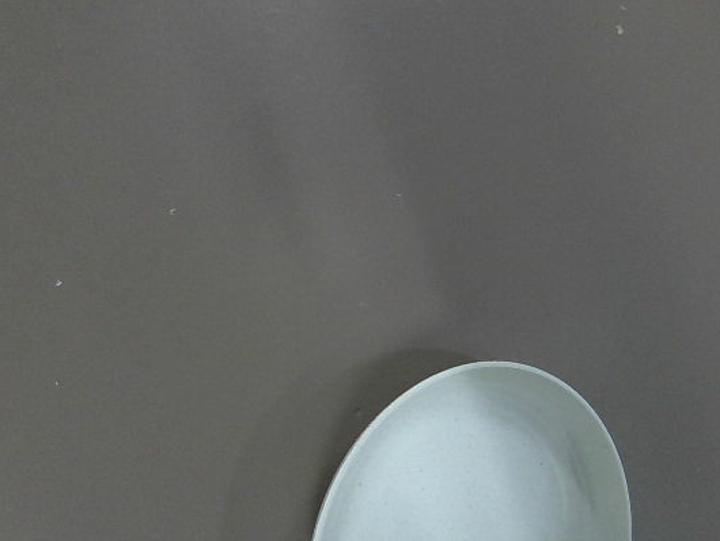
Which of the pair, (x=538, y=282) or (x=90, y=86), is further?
(x=538, y=282)

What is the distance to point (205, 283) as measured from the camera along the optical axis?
27.9 cm

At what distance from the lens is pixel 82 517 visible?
0.252 m

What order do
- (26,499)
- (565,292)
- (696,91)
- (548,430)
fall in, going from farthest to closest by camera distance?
(696,91)
(565,292)
(548,430)
(26,499)

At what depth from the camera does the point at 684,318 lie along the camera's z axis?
41.9cm

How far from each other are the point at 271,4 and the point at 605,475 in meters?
0.305

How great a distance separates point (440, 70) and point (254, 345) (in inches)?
6.94

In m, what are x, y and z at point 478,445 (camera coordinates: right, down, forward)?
(0.064, 0.094, 0.335)

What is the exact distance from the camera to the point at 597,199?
0.388m

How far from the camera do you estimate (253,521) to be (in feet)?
0.929

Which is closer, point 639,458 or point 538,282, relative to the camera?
point 538,282

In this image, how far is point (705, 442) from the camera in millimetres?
424

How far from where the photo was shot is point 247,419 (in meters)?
0.284

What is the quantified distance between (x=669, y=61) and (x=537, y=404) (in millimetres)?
252

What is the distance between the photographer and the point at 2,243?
245mm

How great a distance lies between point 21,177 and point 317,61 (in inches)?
5.57

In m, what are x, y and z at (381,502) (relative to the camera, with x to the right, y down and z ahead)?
(0.010, 0.114, 0.307)

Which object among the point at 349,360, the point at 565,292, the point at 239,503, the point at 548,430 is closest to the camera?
the point at 239,503

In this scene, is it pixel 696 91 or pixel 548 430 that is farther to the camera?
pixel 696 91

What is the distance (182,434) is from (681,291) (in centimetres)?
33.1

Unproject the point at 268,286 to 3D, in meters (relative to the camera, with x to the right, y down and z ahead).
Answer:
(-0.042, 0.007, 0.292)

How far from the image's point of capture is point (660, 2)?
1.386 ft
